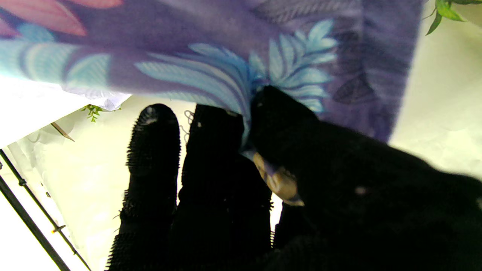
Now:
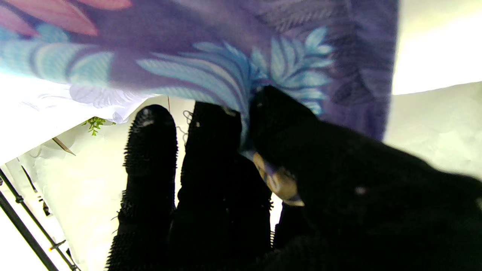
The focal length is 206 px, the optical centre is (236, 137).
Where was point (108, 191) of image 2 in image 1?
[107, 178]
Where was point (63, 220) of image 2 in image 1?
[62, 207]
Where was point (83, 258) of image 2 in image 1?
[83, 244]
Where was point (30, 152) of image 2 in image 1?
[28, 137]
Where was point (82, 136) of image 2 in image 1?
[81, 121]
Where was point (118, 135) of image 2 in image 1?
[117, 122]
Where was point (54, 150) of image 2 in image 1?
[52, 136]
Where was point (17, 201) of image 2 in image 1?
[20, 184]
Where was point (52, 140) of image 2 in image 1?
[51, 125]
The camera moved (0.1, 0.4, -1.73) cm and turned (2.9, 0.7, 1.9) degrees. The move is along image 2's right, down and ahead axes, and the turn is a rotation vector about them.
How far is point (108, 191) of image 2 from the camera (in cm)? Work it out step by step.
Match in image 1: (107, 178)
Lens distortion: small
Without the rotation = (107, 178) rotated by (-2.9, -0.7, -1.9) degrees = (104, 194)
Shift in x = 104 - 108 = -4 px, too small to triangulate
Depth by eye ≈ 58.0 cm
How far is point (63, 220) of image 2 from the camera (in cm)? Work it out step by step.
Match in image 1: (62, 207)
Lens distortion: small
Without the rotation = (62, 207) rotated by (-2.9, -0.7, -1.9) degrees = (57, 226)
Shift in x = 57 - 63 = -6 px, too small to triangulate
Depth by eye ≈ 57.4 cm
